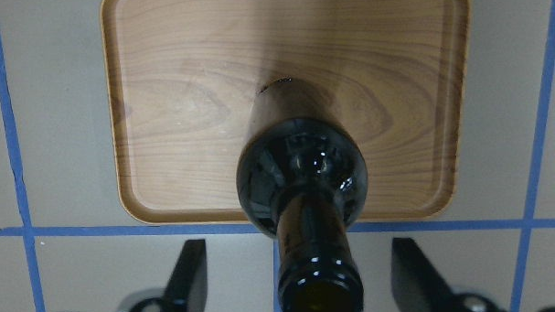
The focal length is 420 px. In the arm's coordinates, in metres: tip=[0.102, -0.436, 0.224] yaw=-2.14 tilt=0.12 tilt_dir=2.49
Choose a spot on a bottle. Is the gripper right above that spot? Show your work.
Bottle: pixel (302, 182)
Going straight down, the gripper lands at: (297, 257)
Gap right in the picture ~ 0.005 m
Gap up in the picture ~ 0.013 m
Picture right, in the arm's axes = (cos(yaw), sin(yaw)) = (cos(-2.14), sin(-2.14)) = (-0.539, -0.842)
Picture up, in the arm's axes = (-sin(yaw), cos(yaw)) = (0.842, -0.539)
Move = gap right * picture right + gap up * picture up = 0.005 * (-0.539, -0.842) + 0.013 * (0.842, -0.539) = (0.008, -0.011) m
Target = tip + move = (0.102, -0.436) + (0.008, -0.011) = (0.110, -0.447) m
Length of the move = sqrt(0.008**2 + (-0.011)**2) = 0.014 m
Lined up (within 0.02 m)? 0.014 < 0.02, so yes
